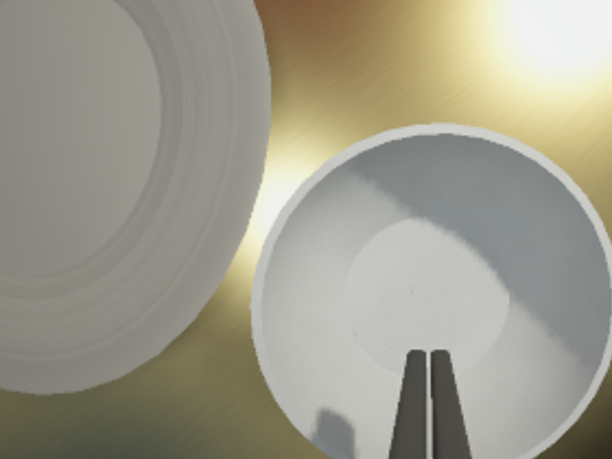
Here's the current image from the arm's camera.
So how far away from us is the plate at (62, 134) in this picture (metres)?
Somewhere near 0.201 m.
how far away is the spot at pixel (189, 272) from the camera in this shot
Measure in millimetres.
185 mm.
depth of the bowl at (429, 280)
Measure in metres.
It's roughly 0.189 m from the lens.
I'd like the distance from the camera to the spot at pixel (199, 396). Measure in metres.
It's roughly 0.200 m from the lens.
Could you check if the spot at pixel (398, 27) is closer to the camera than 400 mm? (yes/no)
Yes
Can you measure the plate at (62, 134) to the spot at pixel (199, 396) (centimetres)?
They're about 11.1 cm apart.
